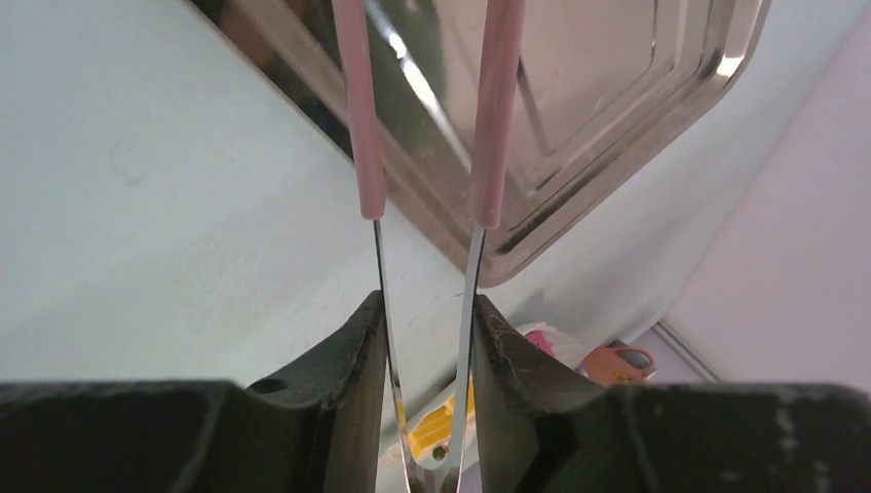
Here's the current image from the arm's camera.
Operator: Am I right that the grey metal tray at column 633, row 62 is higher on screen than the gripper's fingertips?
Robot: Yes.
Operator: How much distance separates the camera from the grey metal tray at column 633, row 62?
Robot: 0.259 m.
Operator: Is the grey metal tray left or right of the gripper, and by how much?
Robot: Right 0.118 m.
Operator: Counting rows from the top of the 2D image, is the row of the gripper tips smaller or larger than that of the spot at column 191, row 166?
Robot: Larger.
